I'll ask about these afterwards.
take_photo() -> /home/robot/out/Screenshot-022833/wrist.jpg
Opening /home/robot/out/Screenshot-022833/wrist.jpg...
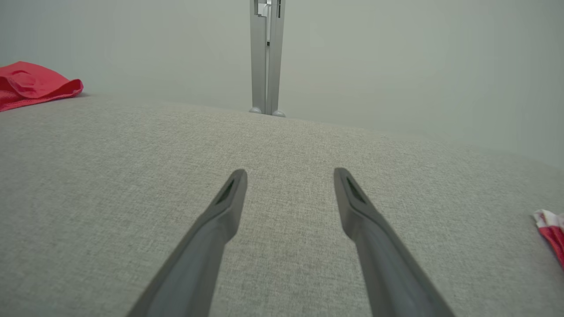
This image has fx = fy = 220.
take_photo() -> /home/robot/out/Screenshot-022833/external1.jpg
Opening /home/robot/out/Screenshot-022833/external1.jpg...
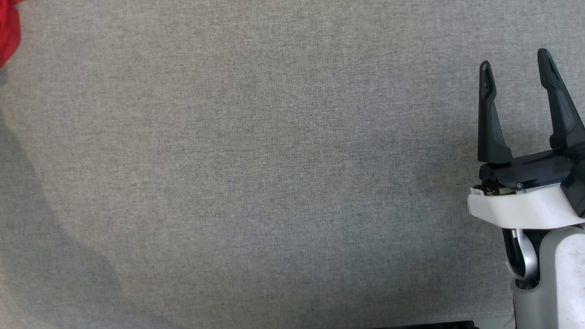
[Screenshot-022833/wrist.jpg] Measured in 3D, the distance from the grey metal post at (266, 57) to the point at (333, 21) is 176 mm.
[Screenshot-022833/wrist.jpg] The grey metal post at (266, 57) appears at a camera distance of 548 mm.
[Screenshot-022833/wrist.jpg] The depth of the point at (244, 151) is 227 mm.
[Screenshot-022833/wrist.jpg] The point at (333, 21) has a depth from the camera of 475 mm.
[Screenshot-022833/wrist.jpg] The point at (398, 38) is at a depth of 471 mm.
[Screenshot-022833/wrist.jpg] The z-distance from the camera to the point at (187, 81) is 622 mm.
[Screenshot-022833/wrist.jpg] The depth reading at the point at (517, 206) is 200 mm.
